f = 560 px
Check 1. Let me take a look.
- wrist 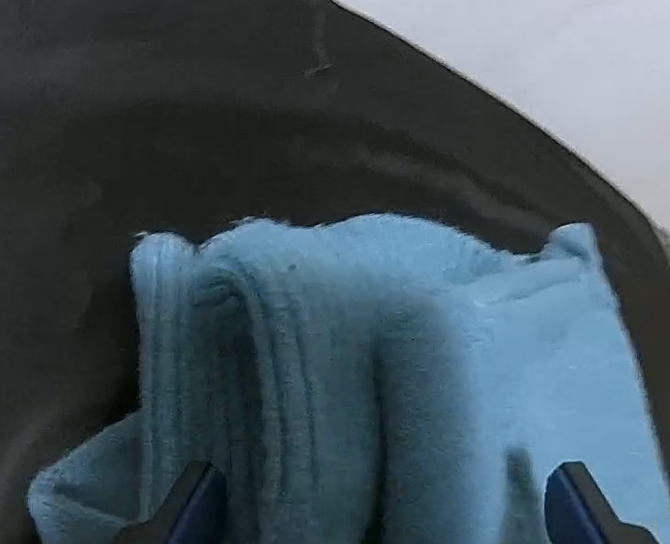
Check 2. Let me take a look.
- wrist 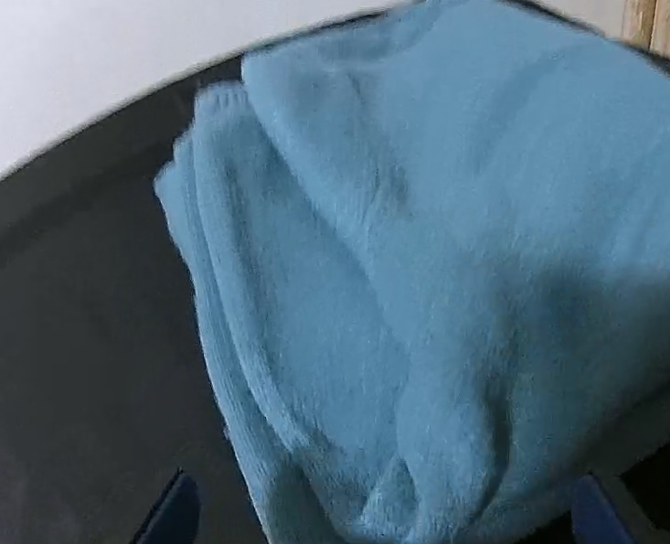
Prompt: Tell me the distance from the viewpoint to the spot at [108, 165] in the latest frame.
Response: It's 14.6 in away.

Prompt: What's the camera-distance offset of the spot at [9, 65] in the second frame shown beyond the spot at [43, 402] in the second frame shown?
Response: My estimate is 19.9 in.

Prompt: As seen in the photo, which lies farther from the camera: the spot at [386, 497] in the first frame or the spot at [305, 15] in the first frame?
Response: I'd go with the spot at [305, 15] in the first frame.

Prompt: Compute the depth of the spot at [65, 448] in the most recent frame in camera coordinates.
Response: Its depth is about 8.3 in.

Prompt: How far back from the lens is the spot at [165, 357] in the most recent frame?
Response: Its depth is about 9.4 in.

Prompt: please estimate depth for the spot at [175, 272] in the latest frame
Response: Approximately 11.0 in.

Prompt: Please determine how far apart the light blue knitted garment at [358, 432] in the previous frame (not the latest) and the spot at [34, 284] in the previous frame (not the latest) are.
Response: approx 3.8 in

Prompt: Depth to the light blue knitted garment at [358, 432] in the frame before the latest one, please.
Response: I'd estimate 4.6 in.

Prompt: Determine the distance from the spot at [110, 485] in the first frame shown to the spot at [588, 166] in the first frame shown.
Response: Roughly 19.7 in.

